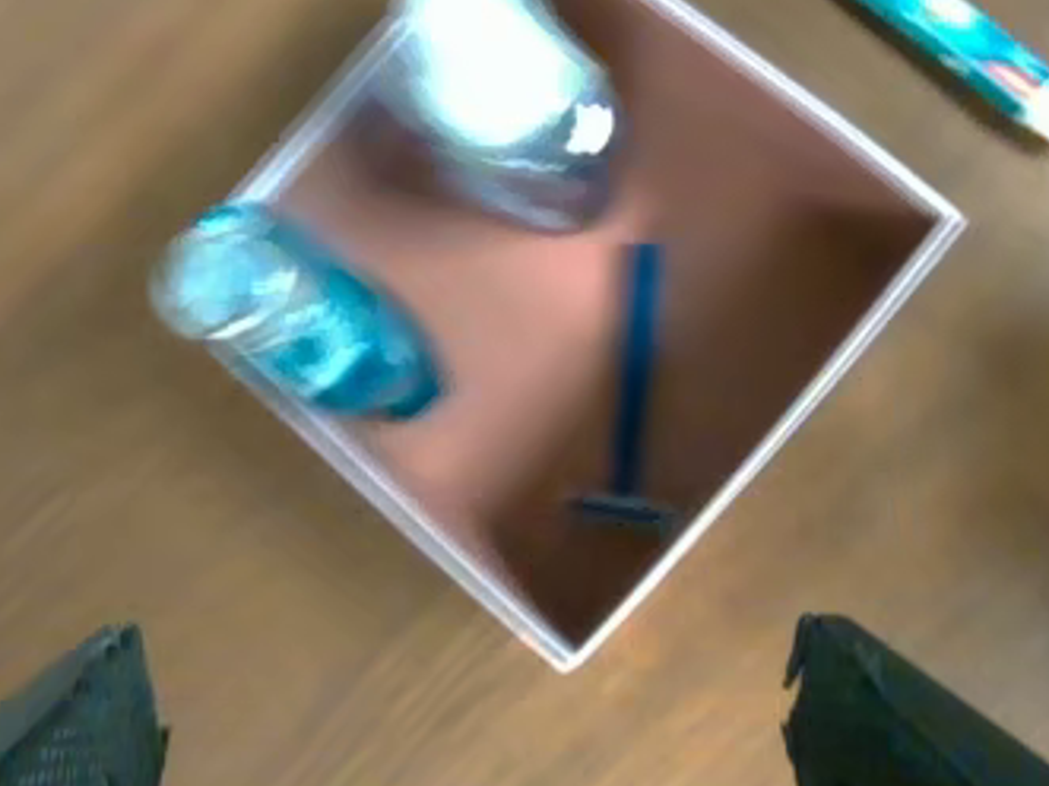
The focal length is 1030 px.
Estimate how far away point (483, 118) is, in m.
0.313
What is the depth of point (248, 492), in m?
0.441
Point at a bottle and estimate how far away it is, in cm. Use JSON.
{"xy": [251, 289], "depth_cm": 27.0}
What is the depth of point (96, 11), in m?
0.486
